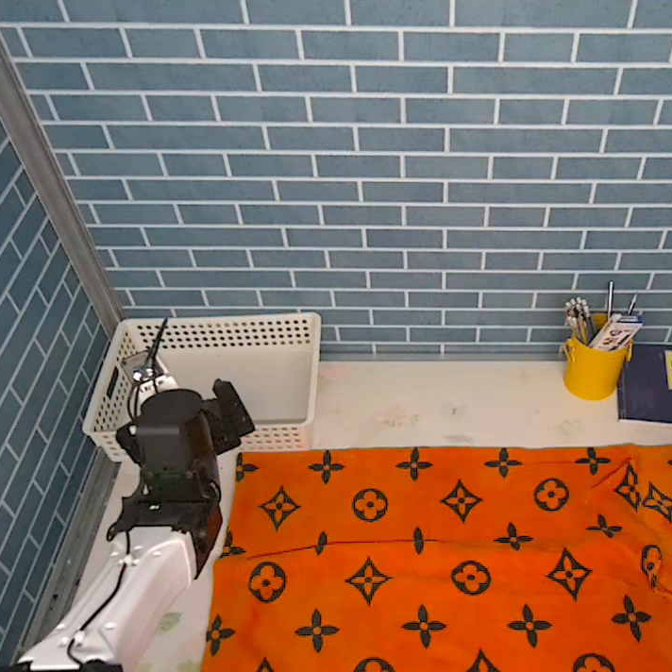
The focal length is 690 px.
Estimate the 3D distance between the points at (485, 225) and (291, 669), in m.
0.689
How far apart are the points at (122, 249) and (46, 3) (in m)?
0.356
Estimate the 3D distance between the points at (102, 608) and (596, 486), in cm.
71.9
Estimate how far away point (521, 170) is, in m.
0.988
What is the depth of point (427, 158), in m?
0.973
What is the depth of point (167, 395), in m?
0.676
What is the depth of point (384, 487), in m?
1.054
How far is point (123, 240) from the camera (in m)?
1.080
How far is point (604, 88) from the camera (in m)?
0.899
